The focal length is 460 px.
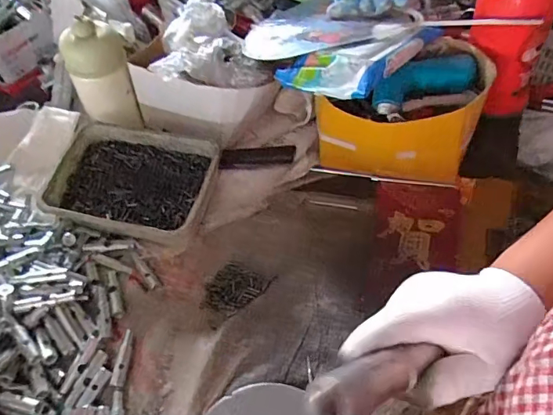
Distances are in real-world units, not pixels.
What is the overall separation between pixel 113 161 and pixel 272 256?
0.721 feet

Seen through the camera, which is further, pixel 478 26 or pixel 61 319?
pixel 478 26

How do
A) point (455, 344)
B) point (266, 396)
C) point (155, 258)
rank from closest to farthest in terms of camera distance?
1. point (455, 344)
2. point (266, 396)
3. point (155, 258)

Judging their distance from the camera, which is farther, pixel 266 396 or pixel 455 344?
pixel 266 396

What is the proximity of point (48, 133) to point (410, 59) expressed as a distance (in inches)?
16.71

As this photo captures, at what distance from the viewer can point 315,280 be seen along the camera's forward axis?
0.45m

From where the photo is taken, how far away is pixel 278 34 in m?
0.55

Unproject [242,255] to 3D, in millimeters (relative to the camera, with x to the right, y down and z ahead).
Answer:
(-35, 50, 475)

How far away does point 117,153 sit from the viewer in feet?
1.76

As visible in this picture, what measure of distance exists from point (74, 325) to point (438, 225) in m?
0.37

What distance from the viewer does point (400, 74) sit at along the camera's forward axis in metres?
0.48

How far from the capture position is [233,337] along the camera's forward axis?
1.374ft

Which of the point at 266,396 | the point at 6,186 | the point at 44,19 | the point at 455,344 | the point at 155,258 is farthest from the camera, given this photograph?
the point at 44,19

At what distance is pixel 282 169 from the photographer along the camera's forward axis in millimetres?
539

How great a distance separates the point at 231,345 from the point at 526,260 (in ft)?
0.82

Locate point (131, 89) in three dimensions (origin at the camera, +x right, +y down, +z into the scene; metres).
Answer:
(-0.173, -0.142, 0.555)

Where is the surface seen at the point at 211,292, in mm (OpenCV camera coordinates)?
(-64, 83, 450)

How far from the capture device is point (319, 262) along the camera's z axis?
46.5cm

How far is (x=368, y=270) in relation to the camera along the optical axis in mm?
455

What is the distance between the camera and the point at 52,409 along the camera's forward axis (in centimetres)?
38.6

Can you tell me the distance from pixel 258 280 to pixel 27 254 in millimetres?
226

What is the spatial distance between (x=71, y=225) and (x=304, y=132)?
0.28 m
